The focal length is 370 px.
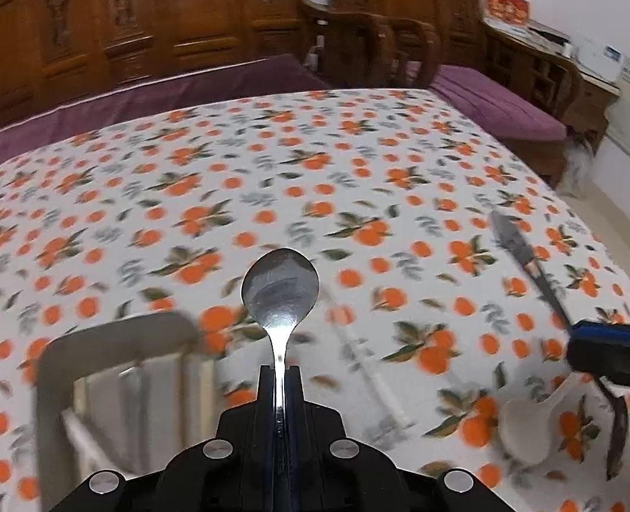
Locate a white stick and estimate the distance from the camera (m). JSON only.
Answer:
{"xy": [369, 373], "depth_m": 0.261}

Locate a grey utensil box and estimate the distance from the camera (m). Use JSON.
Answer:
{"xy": [115, 337], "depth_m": 0.219}

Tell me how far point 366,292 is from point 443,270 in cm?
8.6

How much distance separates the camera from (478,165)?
0.496m

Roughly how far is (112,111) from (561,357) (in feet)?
3.537

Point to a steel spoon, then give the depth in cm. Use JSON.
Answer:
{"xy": [281, 286], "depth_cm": 14.0}

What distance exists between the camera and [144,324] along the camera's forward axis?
220 millimetres

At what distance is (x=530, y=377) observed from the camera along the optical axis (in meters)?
0.264

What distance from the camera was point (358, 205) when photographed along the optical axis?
398 millimetres

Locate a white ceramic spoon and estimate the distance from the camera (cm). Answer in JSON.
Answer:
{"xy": [528, 432], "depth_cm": 22.1}

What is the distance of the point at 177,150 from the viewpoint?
1.526 ft

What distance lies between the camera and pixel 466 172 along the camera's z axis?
47.6cm

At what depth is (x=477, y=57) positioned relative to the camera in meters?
1.334

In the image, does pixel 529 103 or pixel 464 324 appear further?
pixel 529 103

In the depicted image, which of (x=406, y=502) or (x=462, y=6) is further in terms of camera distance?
(x=462, y=6)

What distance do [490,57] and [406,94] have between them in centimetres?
98.7

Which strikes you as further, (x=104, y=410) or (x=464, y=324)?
(x=464, y=324)

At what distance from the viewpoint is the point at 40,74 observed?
840mm

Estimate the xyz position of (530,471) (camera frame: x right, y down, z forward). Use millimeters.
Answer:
(169, 157, 206)

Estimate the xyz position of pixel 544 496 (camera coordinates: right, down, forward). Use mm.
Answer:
(181, 174, 191)

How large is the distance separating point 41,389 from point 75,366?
0.129ft
